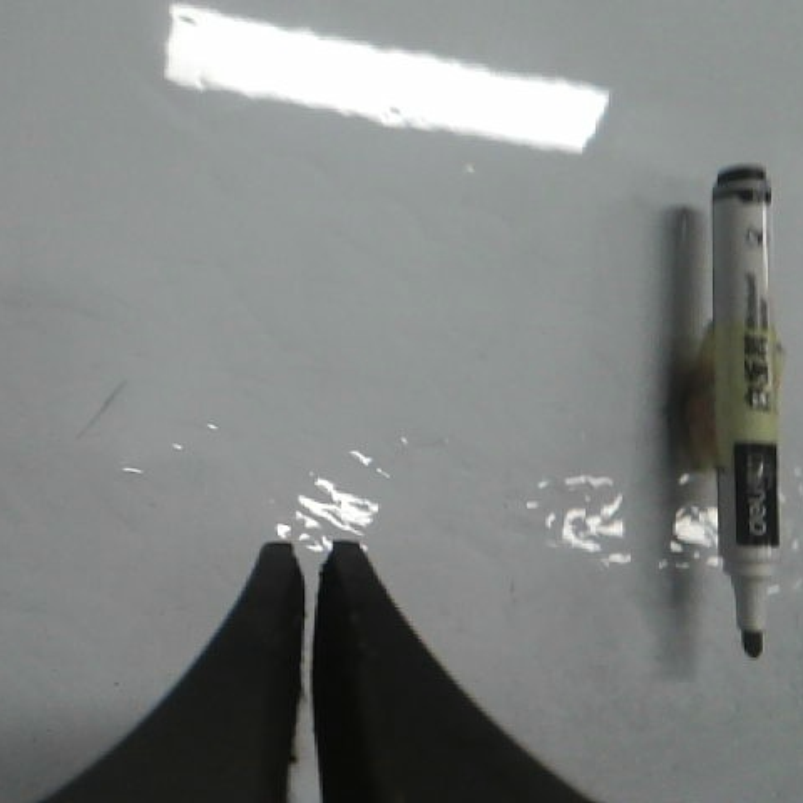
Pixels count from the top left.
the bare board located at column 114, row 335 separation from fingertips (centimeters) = 11.2
